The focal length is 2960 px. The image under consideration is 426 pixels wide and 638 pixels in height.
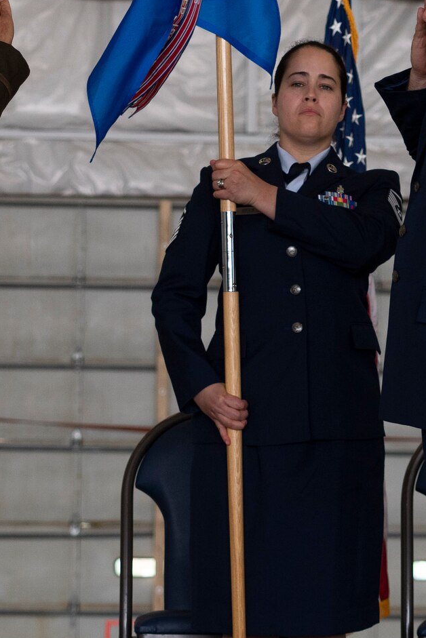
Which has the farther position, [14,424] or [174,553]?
[14,424]

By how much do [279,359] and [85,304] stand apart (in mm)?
11175

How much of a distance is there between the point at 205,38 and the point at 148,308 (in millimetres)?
1854

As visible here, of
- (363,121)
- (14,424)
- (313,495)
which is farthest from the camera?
(14,424)

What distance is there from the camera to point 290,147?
7.18 meters

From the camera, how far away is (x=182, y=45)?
6959 mm

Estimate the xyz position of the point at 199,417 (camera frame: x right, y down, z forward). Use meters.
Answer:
(-0.03, 0.23, 6.95)

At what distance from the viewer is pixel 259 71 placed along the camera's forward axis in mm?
18024

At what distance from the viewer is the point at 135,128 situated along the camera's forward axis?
1778 cm

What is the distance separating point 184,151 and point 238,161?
11.1m

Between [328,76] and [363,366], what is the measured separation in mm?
756

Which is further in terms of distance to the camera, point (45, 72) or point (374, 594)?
point (45, 72)

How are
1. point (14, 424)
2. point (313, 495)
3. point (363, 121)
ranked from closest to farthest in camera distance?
point (313, 495), point (363, 121), point (14, 424)

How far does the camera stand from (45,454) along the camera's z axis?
691 inches

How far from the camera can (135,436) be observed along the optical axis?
1770cm

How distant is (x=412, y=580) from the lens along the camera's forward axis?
7364 mm

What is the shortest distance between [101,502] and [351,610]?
1095 centimetres

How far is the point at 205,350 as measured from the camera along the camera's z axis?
7041 mm

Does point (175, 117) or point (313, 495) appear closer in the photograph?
point (313, 495)

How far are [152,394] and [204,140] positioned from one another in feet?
5.16

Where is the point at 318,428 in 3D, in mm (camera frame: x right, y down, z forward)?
(237, 246, 6658)

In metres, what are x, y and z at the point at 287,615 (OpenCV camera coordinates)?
(0.16, 0.65, 6.49)

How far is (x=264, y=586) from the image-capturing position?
657cm
